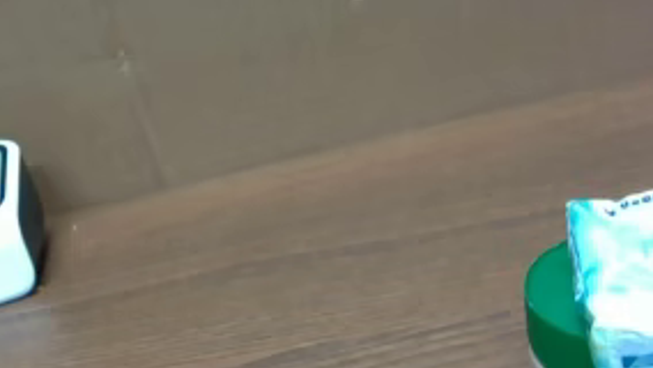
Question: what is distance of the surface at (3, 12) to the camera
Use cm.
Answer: 57.3 centimetres

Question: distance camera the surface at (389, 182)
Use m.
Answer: 0.549 metres

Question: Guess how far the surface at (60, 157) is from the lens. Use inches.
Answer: 24.8 inches

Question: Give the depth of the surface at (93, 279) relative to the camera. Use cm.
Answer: 52.3 centimetres

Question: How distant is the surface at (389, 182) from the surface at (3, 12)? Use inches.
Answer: 13.2 inches

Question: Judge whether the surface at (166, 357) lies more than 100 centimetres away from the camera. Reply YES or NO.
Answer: NO

